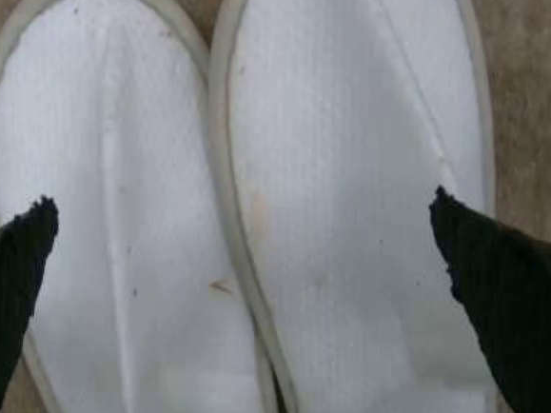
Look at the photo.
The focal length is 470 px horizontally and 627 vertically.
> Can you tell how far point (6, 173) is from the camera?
About 170mm
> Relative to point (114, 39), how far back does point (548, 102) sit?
About 49mm
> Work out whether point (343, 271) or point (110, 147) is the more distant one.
Point (343, 271)
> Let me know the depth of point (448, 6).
About 185mm
